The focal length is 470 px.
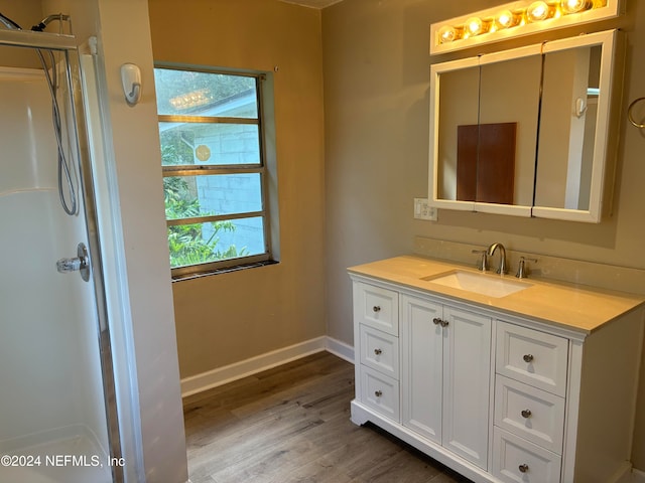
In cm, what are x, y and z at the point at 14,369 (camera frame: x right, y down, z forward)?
(-153, 64, 235)

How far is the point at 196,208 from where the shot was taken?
115 inches

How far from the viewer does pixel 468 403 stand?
2.00m

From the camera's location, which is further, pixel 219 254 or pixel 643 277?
pixel 219 254

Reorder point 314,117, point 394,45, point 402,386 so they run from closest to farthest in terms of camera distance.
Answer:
point 402,386 < point 394,45 < point 314,117

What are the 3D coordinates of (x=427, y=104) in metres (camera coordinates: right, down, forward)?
(0.58, -0.75, 2.59)

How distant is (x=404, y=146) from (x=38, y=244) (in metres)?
2.01

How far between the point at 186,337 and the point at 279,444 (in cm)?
89

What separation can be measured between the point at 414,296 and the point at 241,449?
117 centimetres

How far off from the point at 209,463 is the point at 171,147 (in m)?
1.73

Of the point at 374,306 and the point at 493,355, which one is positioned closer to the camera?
the point at 493,355

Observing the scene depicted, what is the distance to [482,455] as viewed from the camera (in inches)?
78.0

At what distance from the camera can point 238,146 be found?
3.07 meters

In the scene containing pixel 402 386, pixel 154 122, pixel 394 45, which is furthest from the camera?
pixel 394 45

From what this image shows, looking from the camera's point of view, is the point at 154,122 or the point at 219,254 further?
the point at 219,254

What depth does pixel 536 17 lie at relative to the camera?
1980 millimetres

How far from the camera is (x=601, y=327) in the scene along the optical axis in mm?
1620

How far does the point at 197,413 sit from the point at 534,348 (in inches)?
74.7

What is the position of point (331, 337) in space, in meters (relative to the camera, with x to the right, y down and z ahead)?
(0.06, 0.71, 3.52)

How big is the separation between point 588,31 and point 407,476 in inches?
80.6

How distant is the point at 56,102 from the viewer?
6.70 feet

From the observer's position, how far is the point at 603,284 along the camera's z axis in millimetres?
2004

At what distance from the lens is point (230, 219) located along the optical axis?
308 cm
